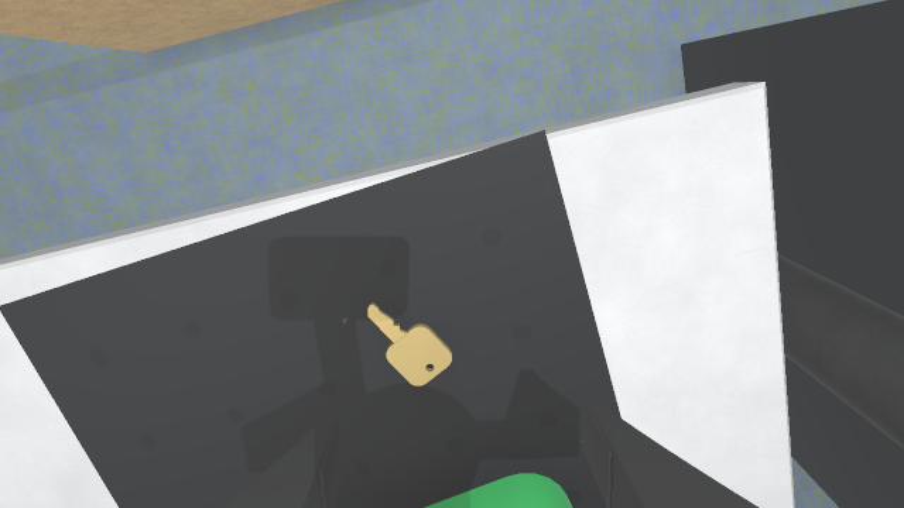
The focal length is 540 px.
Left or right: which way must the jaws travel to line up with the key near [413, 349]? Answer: left
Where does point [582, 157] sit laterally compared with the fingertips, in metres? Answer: right 0.052 m
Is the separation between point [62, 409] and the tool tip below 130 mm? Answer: no
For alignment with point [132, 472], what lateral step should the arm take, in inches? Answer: left 6.3 in
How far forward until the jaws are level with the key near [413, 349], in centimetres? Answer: 7.3 cm
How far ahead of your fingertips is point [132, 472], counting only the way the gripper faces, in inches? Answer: 3.2 in
